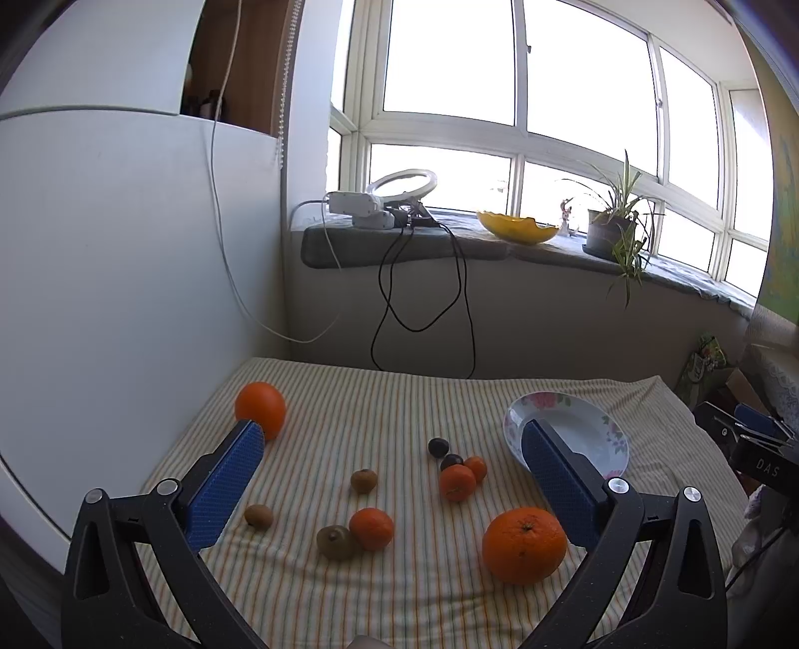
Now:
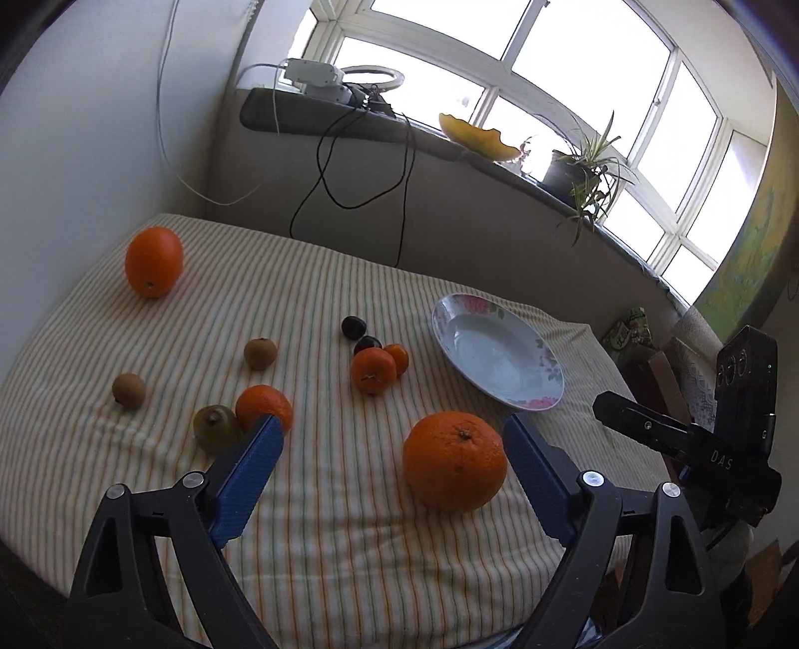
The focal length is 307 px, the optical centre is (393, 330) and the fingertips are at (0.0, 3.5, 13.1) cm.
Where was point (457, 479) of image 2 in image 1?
[521, 561]
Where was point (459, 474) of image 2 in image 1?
[522, 558]
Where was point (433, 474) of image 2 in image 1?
[502, 560]
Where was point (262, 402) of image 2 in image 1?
[370, 521]
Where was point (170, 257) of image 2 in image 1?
[274, 409]
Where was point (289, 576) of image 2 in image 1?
[392, 639]
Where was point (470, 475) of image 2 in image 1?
[531, 557]
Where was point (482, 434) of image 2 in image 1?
[541, 524]
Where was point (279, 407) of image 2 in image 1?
[383, 523]
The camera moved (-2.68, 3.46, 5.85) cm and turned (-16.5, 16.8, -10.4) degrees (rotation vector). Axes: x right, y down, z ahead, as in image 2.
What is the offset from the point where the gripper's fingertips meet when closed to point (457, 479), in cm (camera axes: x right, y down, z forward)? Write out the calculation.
Match in image 1: (521, 561)
Lens distortion: too large to triangulate
Depth by eye ≈ 15.5 cm
Right of the camera ≈ 3.6 cm
Down from the camera ≈ 8.3 cm
From the fingertips = (right, down, depth) - fingertips = (3.6, 8.3, 15.5) - (0.0, 3.5, 13.1) = (3.6, 4.8, 2.4) cm
Is that point where the fingertips would close? no
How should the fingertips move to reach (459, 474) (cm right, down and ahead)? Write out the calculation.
Match in image 1: (522, 558)
Lens distortion: too large to triangulate
Depth by eye ≈ 15.5 cm
Right of the camera ≈ 3.7 cm
Down from the camera ≈ 8.0 cm
From the fingertips = (right, down, depth) - fingertips = (3.7, 8.0, 15.5) - (0.0, 3.5, 13.1) = (3.7, 4.5, 2.4) cm
Is that point where the fingertips would close? no
